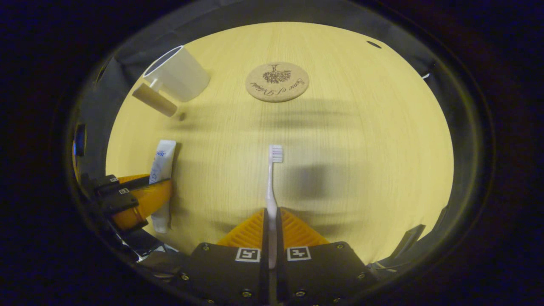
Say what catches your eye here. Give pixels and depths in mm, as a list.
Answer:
- cup [180, 76]: 135 mm
- round cork coaster [276, 81]: 176 mm
- pale toothbrush [270, 182]: 154 mm
- toothpaste [161, 165]: 152 mm

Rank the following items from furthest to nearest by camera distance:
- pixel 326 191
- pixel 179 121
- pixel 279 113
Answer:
pixel 179 121 > pixel 279 113 > pixel 326 191

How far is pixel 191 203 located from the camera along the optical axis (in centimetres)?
16.4

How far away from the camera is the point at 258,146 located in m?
0.164

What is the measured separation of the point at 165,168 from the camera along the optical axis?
15.5 centimetres

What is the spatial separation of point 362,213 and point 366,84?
0.747ft

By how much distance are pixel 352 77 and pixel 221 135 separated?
0.782 feet

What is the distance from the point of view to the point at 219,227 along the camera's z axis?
153mm

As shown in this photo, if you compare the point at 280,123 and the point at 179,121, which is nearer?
the point at 280,123

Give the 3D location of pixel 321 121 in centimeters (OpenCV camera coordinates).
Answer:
(6.3, -5.1, 16.0)

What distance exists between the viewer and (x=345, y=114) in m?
0.157

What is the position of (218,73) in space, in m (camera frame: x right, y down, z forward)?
(-0.100, -0.177, 0.197)

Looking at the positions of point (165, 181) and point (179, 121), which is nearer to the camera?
point (165, 181)

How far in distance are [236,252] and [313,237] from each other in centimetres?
6.0

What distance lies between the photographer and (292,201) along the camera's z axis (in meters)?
0.149

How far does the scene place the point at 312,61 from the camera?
0.584 feet

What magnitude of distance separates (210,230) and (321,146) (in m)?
0.196

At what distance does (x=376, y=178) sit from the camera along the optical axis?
13.9 centimetres
